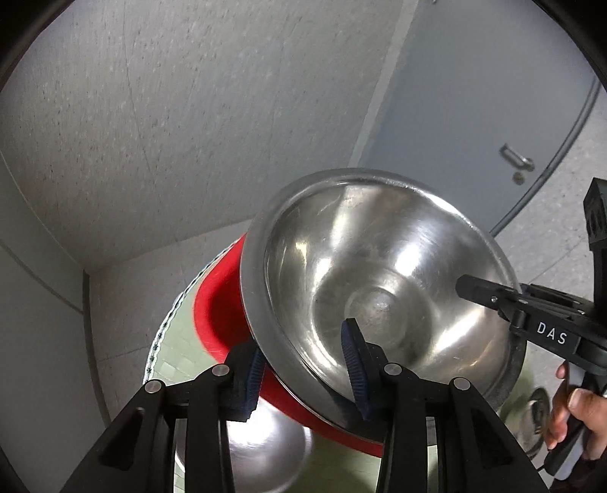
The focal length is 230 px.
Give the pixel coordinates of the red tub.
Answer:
(216, 303)

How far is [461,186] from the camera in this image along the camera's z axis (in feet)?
2.257

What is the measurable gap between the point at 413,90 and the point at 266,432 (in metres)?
1.063

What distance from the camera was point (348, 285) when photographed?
0.197m

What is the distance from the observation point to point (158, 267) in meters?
1.054

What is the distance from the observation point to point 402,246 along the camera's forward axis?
20.3cm

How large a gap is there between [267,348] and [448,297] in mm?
174

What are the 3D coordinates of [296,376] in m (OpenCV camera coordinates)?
(-0.002, 0.049, 0.087)

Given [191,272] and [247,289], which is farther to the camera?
[191,272]

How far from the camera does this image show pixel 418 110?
27.84 inches

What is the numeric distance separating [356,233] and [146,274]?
118.8 cm

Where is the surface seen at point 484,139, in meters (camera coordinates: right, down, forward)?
(0.593, -0.380, 0.516)

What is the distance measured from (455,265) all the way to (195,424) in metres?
0.220

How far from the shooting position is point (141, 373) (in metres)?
0.771

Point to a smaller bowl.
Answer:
(266, 448)

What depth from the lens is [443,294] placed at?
0.187 m

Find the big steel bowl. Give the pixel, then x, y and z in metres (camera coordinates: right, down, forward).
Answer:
(379, 281), at (0.071, 0.022, 0.204)

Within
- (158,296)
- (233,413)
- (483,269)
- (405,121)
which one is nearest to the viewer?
(233,413)

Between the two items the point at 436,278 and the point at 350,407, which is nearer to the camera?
the point at 350,407

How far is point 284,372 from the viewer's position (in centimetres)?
8.9
